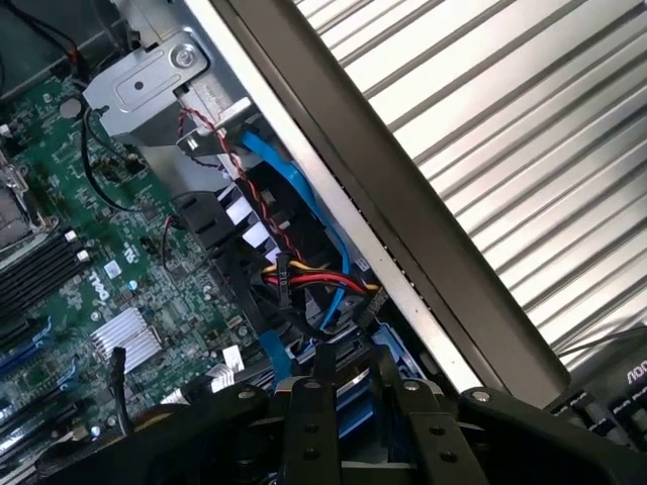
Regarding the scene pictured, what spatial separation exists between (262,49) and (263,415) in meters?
0.174

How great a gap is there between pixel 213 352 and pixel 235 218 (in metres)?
0.123

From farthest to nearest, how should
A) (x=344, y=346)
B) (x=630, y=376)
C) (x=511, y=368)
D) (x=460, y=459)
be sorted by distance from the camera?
1. (x=630, y=376)
2. (x=344, y=346)
3. (x=511, y=368)
4. (x=460, y=459)

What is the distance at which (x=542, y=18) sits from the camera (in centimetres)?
38.2

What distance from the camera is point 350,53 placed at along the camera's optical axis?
1.261 feet

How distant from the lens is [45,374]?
1.112ft

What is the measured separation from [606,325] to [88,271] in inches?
18.17

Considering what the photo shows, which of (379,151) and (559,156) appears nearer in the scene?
(379,151)

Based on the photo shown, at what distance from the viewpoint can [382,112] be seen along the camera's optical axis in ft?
1.245

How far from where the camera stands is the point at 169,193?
0.358 m

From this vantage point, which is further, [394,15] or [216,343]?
[394,15]

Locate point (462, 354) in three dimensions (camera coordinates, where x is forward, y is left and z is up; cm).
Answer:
(17.9, -6.3, -4.9)

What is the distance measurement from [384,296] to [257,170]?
12.9cm

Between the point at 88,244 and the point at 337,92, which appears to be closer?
the point at 337,92

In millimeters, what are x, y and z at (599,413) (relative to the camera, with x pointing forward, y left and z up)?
(306, -216, -130)

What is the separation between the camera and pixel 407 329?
0.198m

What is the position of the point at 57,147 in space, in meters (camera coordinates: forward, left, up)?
(0.360, 0.243, 0.091)

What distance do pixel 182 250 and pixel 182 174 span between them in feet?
0.234

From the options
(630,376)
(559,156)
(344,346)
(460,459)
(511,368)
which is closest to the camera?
(460,459)

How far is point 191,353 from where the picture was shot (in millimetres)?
336

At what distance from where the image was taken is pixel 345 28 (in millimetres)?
387

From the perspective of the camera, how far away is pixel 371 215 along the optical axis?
187mm

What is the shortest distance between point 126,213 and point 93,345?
11.7cm
